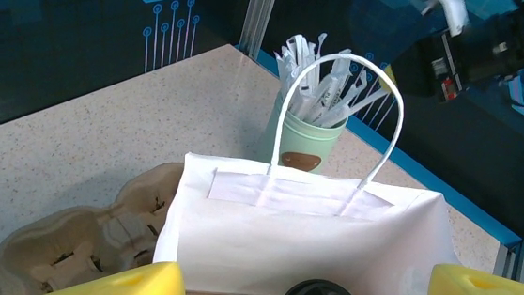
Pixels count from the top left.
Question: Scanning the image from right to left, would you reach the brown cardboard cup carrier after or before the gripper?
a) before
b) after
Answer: b

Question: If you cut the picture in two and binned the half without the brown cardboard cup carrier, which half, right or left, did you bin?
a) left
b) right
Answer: b

